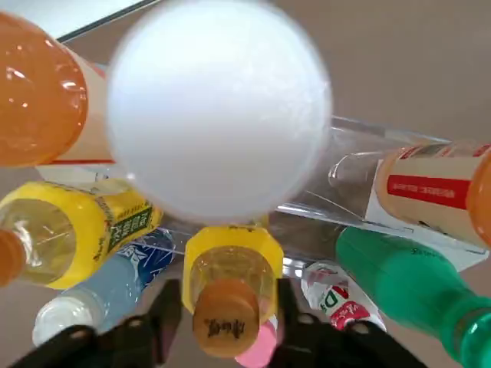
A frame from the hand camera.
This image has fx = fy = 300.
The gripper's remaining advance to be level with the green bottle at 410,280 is 53 mm.
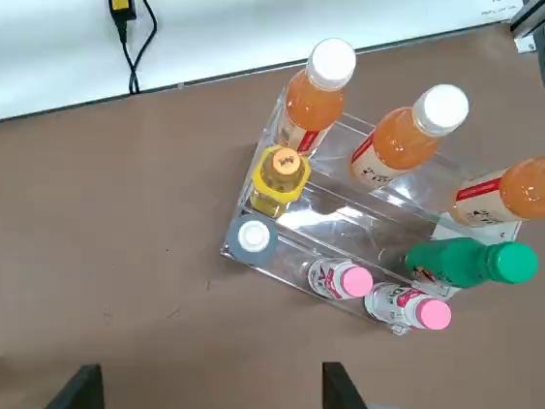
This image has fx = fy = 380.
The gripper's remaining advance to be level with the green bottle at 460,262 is 301 mm.
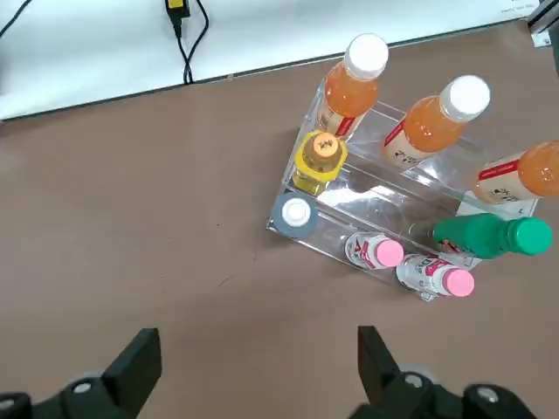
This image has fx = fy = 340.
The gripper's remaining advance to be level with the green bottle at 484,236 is 298 mm.
